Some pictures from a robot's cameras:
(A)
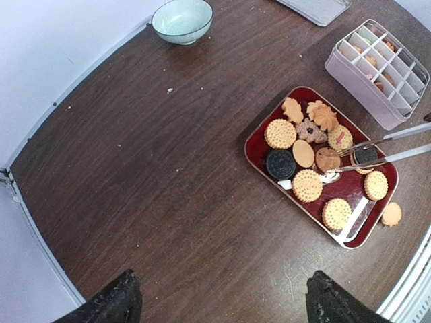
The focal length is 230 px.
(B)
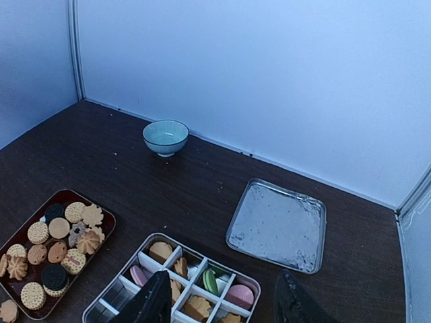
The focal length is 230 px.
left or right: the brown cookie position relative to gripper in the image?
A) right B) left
B) left

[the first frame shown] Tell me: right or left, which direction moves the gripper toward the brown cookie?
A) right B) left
A) right

